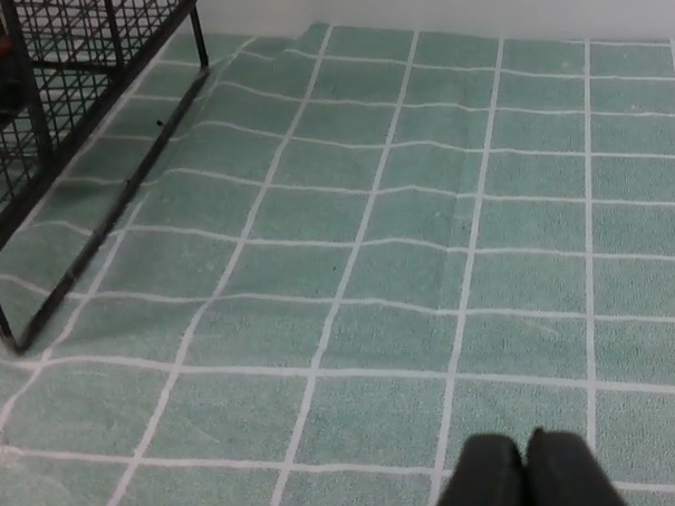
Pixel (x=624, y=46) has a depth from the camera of 21.1 inches.
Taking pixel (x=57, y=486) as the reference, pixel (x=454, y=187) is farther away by 4.3 inches.
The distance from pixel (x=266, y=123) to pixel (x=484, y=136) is 4.3 inches.
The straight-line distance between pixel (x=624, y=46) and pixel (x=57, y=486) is 14.5 inches.
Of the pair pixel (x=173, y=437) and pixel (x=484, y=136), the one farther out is pixel (x=484, y=136).
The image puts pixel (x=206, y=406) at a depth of 13.8 inches.
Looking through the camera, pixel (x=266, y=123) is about 19.9 inches away.
